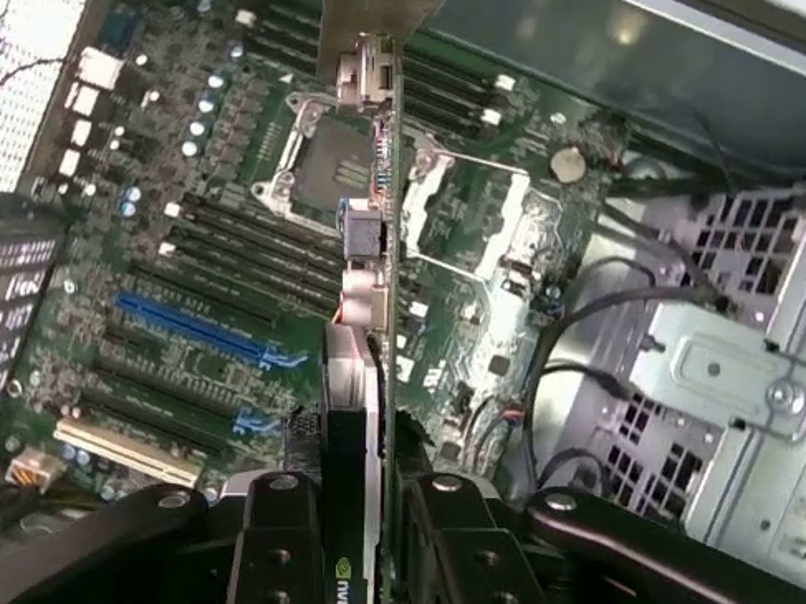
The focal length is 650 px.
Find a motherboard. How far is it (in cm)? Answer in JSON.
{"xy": [187, 306], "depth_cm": 37.9}
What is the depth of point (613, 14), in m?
0.25
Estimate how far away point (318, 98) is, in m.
0.37
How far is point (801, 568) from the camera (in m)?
0.30
